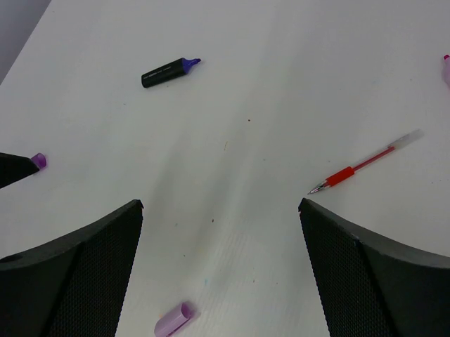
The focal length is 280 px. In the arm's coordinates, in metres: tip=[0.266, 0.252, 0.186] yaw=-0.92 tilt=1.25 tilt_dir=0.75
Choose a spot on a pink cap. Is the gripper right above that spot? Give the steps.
Pink cap: pixel (174, 319)
Where the gripper would land: (268, 242)
Gap right in the image ≈ -0.103 m
Gap up in the image ≈ -0.077 m
Image right, in the arm's axes = (cos(yaw), sin(yaw)) = (cos(-0.92), sin(-0.92)) = (0.606, -0.796)
Image up, in the arm's axes = (-sin(yaw), cos(yaw)) = (0.796, 0.606)
Move = gap right × image right + gap up × image up = -0.103 × (0.606, -0.796) + (-0.077) × (0.796, 0.606) = (-0.124, 0.035) m
New position = tip + move = (0.266, 0.252) + (-0.124, 0.035) = (0.142, 0.287) m
Length of the move = √((-0.124)² + 0.035²) = 0.129 m
Lined up (within 0.02 m)? 0.129 ≥ 0.02, so no
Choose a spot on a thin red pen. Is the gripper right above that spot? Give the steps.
Thin red pen: pixel (408, 138)
Where the gripper would land: (268, 242)
Gap right in the image ≈ 0.159 m
Gap up in the image ≈ 0.101 m
Image right, in the arm's axes = (cos(yaw), sin(yaw)) = (cos(-0.92), sin(-0.92)) = (0.606, -0.796)
Image up, in the arm's axes = (-sin(yaw), cos(yaw)) = (0.796, 0.606)
Move = gap right × image right + gap up × image up = 0.159 × (0.606, -0.796) + 0.101 × (0.796, 0.606) = (0.177, -0.065) m
New position = tip + move = (0.266, 0.252) + (0.177, -0.065) = (0.443, 0.187) m
Length of the move = √(0.177² + (-0.065)²) = 0.189 m
Lined up (within 0.02 m)? 0.189 ≥ 0.02, so no
